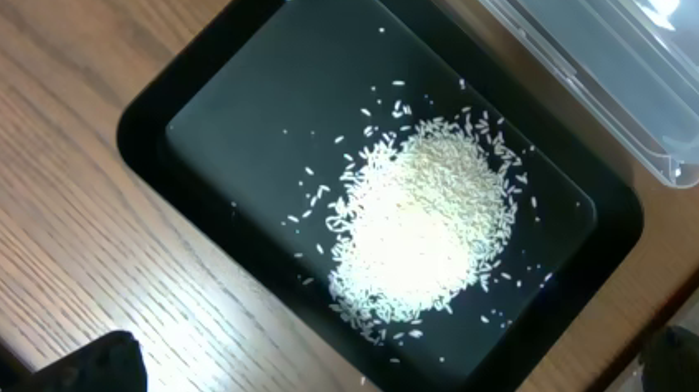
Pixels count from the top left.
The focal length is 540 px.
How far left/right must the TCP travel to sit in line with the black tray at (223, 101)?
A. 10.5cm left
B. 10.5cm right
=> A
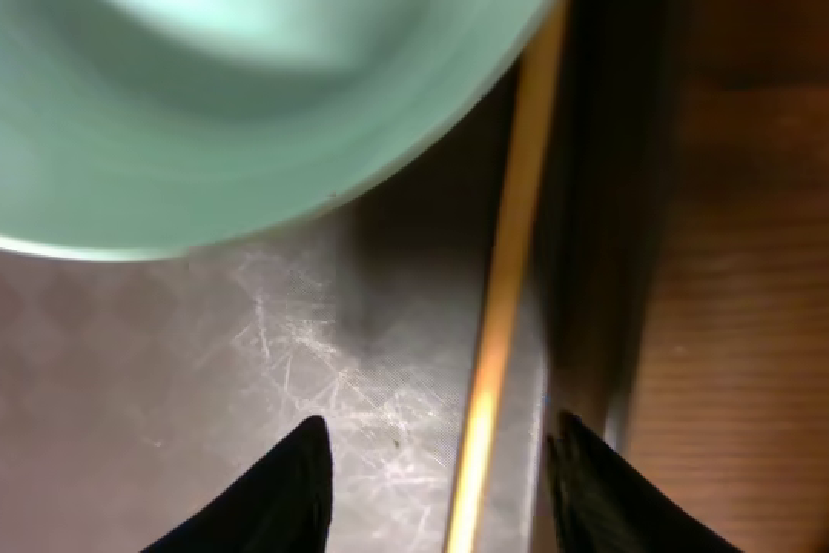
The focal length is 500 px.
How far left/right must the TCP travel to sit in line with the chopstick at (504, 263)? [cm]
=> 1.6cm right
